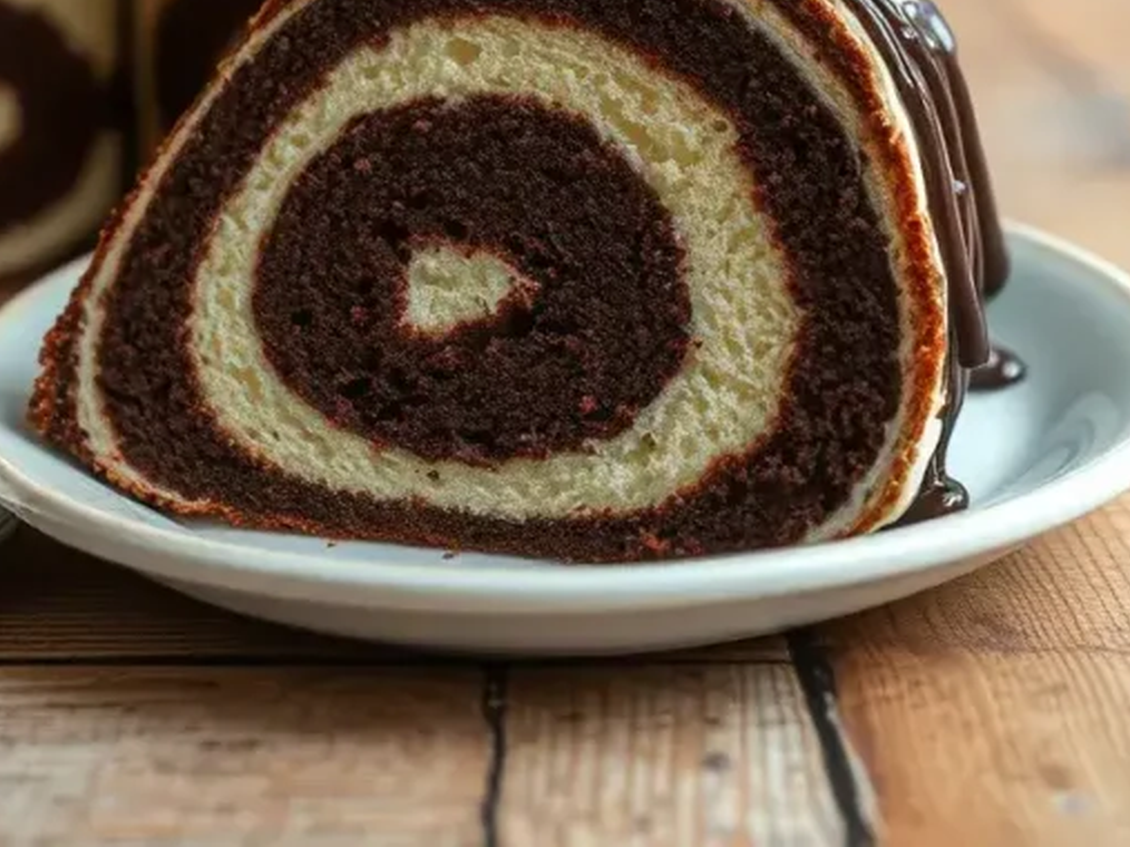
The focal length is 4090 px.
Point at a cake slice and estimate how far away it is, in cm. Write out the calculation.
Pixel: (567, 203)
Edges: (74, 451), (937, 12)
Apparent size = sqrt((937 - 74)**2 + (451 - 12)**2) = 968 px
Real size ~ 13.6 cm
Depth = focal length * real size / apparent size = 4090 * 13.6 / 968 = 57.5 cm
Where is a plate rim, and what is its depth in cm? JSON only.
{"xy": [582, 578], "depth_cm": 52.8}
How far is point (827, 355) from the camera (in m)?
0.57
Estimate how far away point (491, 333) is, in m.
0.58
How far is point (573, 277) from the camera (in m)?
0.57
